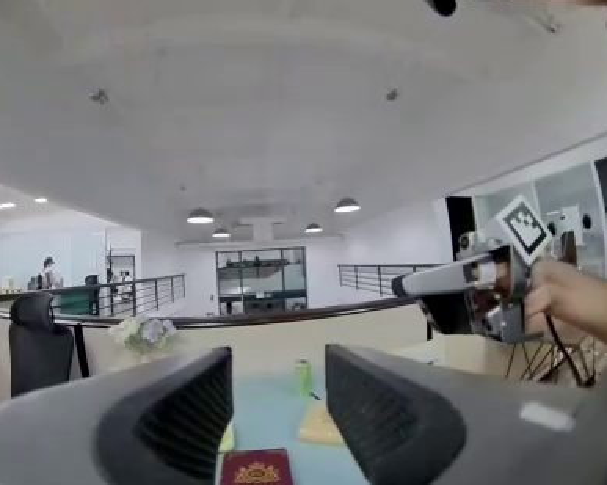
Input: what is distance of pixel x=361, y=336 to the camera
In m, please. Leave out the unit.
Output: 1.12
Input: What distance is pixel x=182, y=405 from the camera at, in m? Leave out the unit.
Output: 0.07
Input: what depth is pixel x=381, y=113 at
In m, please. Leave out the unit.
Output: 3.39
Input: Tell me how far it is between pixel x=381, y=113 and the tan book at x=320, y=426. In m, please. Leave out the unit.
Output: 3.98
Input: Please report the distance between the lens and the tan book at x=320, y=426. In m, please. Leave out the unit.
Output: 0.58
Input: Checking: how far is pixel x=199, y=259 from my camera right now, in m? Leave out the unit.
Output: 7.39
